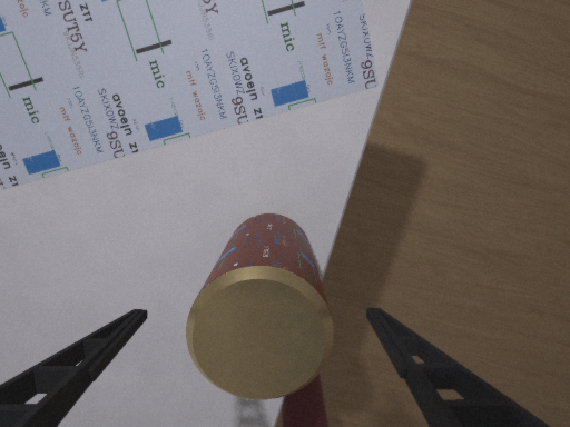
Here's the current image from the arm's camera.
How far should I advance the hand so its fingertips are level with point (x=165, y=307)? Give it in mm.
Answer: 116 mm.
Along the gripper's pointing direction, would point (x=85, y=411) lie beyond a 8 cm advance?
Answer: yes
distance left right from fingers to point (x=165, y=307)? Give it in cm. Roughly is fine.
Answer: Maybe 9 cm left.
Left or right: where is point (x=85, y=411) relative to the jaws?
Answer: Should be left.
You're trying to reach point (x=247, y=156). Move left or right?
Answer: Left, no doubt.
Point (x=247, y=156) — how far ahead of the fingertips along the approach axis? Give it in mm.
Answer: 112 mm ahead.
